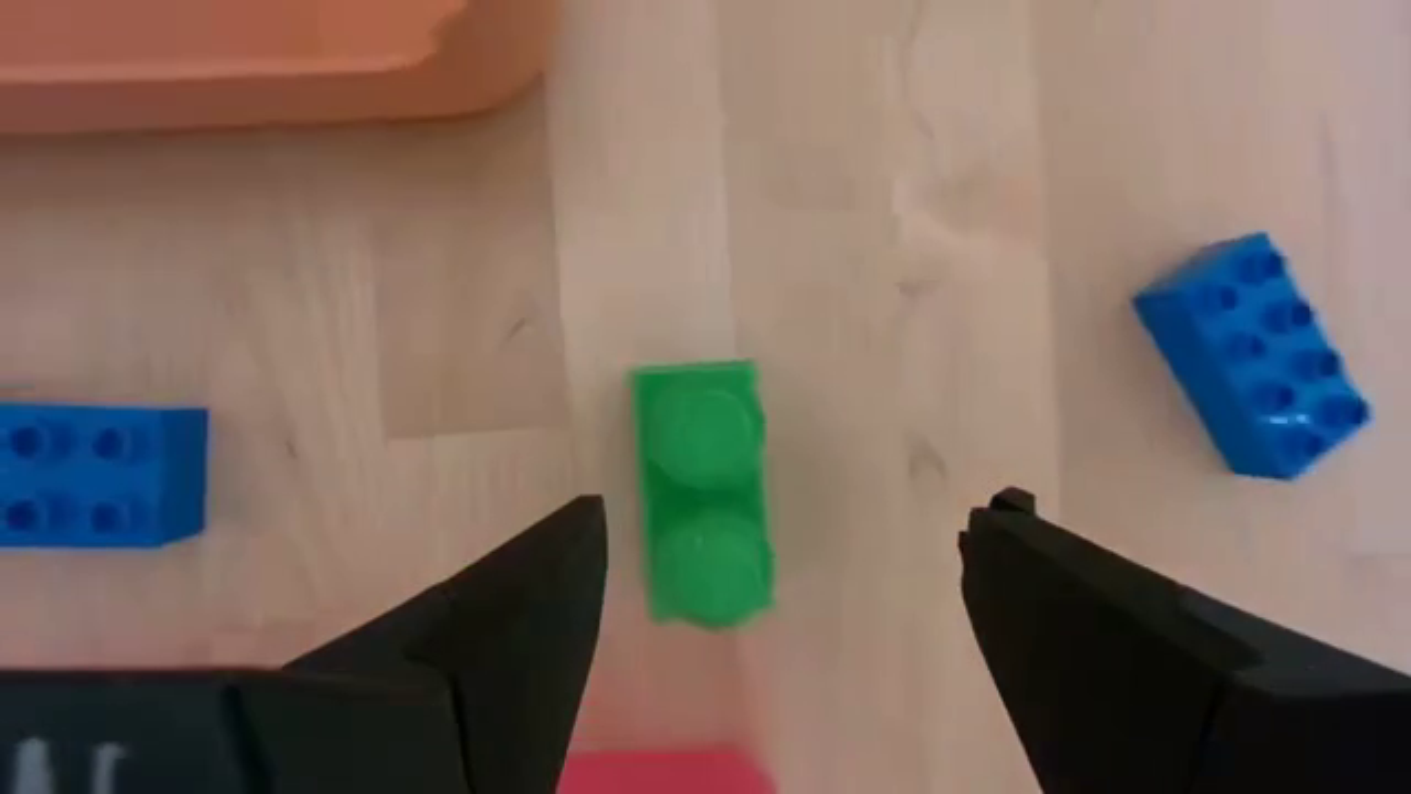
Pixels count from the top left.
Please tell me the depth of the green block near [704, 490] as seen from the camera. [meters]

About 0.16 meters

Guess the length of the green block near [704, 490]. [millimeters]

About 58 millimeters

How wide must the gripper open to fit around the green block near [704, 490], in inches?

About 1 inch

